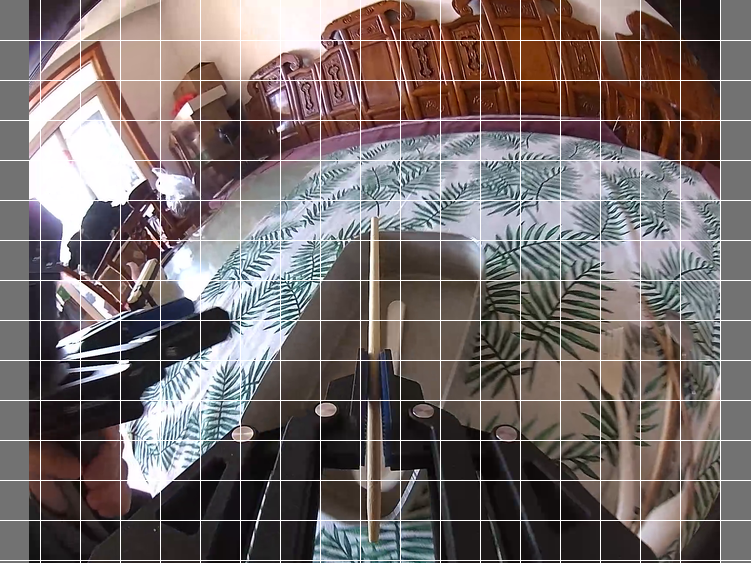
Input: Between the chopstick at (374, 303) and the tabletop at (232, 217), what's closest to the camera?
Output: The chopstick is nearer.
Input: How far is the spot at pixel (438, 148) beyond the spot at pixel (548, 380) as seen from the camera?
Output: 29.7 centimetres.
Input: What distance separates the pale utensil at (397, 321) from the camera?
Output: Its depth is about 22.5 centimetres.
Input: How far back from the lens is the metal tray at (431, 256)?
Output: The camera is 22.3 centimetres from the metal tray at (431, 256).
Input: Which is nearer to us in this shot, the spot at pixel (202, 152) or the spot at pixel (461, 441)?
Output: The spot at pixel (461, 441) is nearer the lens.
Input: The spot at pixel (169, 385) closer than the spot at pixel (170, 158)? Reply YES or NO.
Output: YES
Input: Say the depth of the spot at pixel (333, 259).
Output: About 31.7 centimetres from the camera.
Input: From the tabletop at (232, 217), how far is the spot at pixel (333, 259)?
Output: 45.1 centimetres
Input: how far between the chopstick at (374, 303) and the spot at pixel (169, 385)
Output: About 33.9 centimetres, straight-line.
